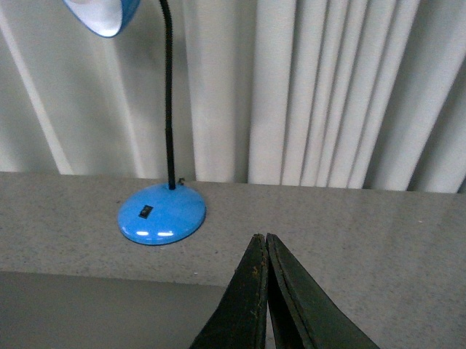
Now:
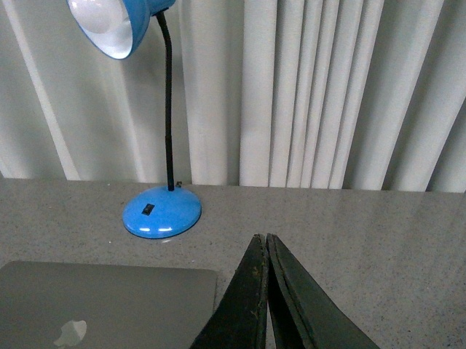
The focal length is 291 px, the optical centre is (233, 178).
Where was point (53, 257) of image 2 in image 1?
[38, 266]
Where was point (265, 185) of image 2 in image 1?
[277, 183]
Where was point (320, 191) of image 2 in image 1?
[338, 191]
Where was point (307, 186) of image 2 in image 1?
[324, 185]
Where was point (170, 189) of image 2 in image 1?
[170, 187]
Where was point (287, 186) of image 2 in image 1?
[301, 185]
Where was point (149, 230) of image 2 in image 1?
[147, 234]
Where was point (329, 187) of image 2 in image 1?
[348, 186]
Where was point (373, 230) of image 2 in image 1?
[400, 238]
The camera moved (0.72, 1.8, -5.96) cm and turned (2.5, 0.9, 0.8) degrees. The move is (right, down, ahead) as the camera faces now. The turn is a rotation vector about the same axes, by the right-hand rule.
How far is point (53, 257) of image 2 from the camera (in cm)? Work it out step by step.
In image 1: (38, 266)
Lens distortion: small
With the camera's turn undone = (38, 266) rotated by (-2.5, -0.9, -0.8) degrees = (30, 284)
Parallax in y = 284 − 257 = 27 px
Pixels from centre = 284 − 178 = 106 px
Depth = (focal length × move down − pixels from centre × move ahead) / parallax = (291 × 1.8 − 106 × (-5.96)) / 27 = (523.8 − (-631.76)) / 27 = 1155.56 / 27 = 42.8 cm
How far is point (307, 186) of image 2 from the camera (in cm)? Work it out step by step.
In image 1: (324, 185)
Lens distortion: small
With the camera's turn undone = (324, 185) rotated by (-2.5, -0.9, -0.8) degrees = (319, 196)
Parallax in x = 319 − 307 = 12 px
Pixels from centre = 319 − 233 = 86 px
Depth = (focal length × move right − pixels from centre × move ahead) / parallax = (291 × 0.72 − 86 × (-5.96)) / 12 = (209.52 − (-512.56)) / 12 = 722.08 / 12 = 60.2 cm
